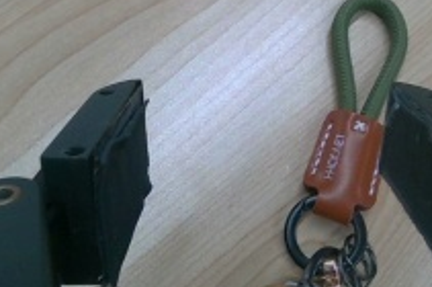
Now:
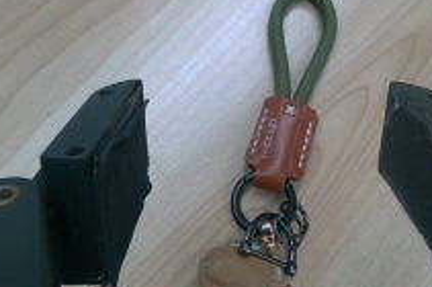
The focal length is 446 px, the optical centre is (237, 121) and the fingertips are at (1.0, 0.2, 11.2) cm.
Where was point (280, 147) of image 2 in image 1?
[346, 168]
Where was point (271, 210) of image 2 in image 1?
[333, 244]
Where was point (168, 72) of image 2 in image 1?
[215, 74]
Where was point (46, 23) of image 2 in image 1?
[79, 8]
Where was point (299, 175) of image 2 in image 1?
[370, 204]
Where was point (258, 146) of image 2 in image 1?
[321, 166]
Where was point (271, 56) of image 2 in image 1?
[333, 66]
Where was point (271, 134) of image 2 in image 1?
[336, 152]
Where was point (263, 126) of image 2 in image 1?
[326, 142]
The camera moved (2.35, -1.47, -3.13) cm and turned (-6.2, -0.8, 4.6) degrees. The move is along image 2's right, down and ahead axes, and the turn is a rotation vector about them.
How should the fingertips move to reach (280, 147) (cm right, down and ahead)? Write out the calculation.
Match in image 1: (346, 168)
Lens distortion: small
Corrected for the turn = (346, 168) rotated by (6.2, 0.8, -4.6) degrees = (354, 111)
Disparity in x = 354 - 280 = 74 px
Pixels from centre = 354 - 237 = 117 px
Depth = (focal length * move right - pixels from centre * move ahead) / disparity = (446 * 2.35 - 117 * (-3.13)) / 74 = (1048.1 - (-366.21)) / 74 = 1414.31 / 74 = 19.1 cm
Right of the camera = (x - centre x) * depth / focal length = (280 - 237) * 19.1 / 446 = 1.8 cm
Down from the camera = (y - centre y) * depth / focal length = (147 - 121) * 19.1 / 446 = 1.1 cm
From the fingertips = (right, down, depth) - fingertips = (1.8, 1.1, 19.1) - (1.0, 0.2, 11.2) = (0.8, 0.9, 7.9) cm
Between the fingers? no
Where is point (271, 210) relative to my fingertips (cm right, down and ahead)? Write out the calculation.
Match in image 1: (333, 244)
Lens distortion: small
Corrected for the turn = (333, 244) rotated by (6.2, 0.8, -4.6) degrees = (345, 186)
Disparity in x = 345 - 271 = 74 px
Pixels from centre = 345 - 237 = 108 px
Depth = (focal length * move right - pixels from centre * move ahead) / disparity = (446 * 2.35 - 108 * (-3.13)) / 74 = (1048.1 - (-338.04)) / 74 = 1386.14 / 74 = 18.7 cm
Right of the camera = (x - centre x) * depth / focal length = (271 - 237) * 18.7 / 446 = 1.4 cm
Down from the camera = (y - centre y) * depth / focal length = (210 - 121) * 18.7 / 446 = 3.7 cm
From the fingertips = (right, down, depth) - fingertips = (1.4, 3.7, 18.7) - (1.0, 0.2, 11.2) = (0.4, 3.5, 7.5) cm
Between the fingers? no
